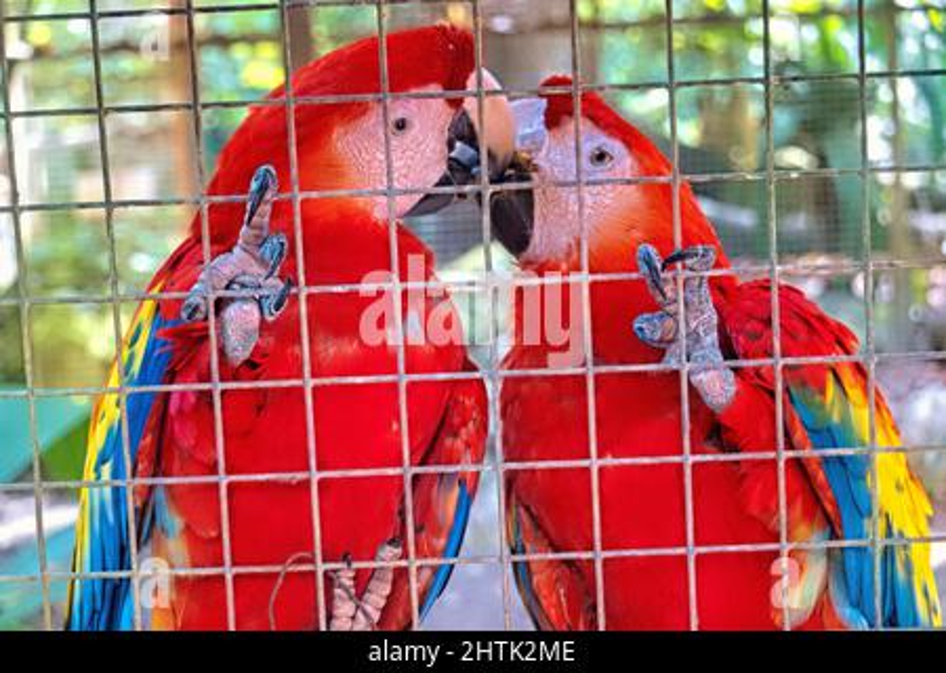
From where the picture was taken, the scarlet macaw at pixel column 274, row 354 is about 35.9in away.
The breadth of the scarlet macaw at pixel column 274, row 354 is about 6.9in.
